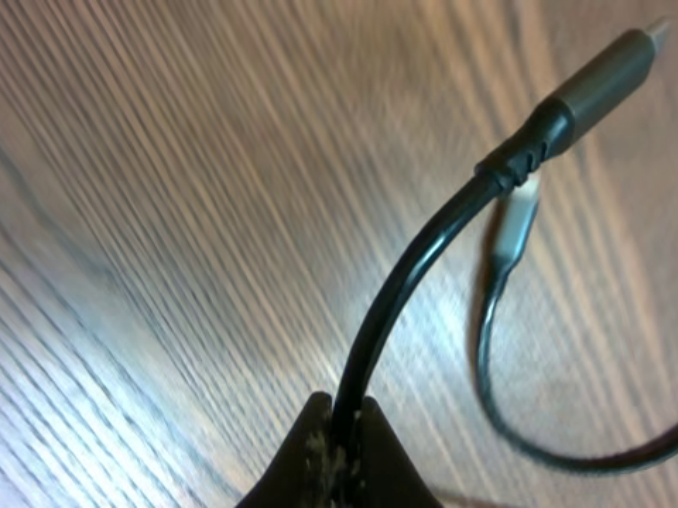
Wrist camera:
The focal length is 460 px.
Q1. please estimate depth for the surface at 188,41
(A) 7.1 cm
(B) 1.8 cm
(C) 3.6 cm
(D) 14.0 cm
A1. (D) 14.0 cm

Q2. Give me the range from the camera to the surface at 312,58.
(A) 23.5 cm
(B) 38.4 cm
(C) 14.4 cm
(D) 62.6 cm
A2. (C) 14.4 cm

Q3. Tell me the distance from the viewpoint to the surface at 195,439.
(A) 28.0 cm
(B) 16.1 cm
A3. (B) 16.1 cm

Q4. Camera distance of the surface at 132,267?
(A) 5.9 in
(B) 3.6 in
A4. (A) 5.9 in

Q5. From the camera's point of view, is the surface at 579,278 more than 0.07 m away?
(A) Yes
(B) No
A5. (A) Yes

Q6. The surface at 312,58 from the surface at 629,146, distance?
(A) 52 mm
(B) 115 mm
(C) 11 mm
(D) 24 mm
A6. (B) 115 mm

